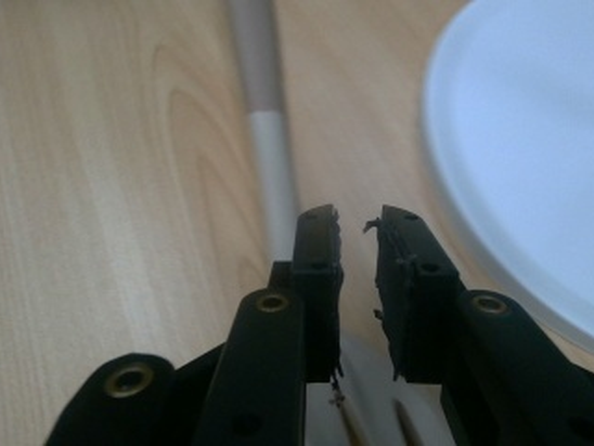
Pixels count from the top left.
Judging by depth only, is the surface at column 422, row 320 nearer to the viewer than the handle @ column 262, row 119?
Yes.
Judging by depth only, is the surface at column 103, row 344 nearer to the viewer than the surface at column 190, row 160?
Yes.
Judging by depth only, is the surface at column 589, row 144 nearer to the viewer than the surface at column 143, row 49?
Yes.
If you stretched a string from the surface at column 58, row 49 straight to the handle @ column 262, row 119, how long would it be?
The real-world distance between the surface at column 58, row 49 and the handle @ column 262, row 119 is approximately 10.4 cm.
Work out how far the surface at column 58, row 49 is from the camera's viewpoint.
In camera coordinates, the surface at column 58, row 49 has a depth of 19.5 cm.
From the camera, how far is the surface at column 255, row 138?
In this image, the depth of the surface at column 255, row 138 is roughly 18.0 cm.
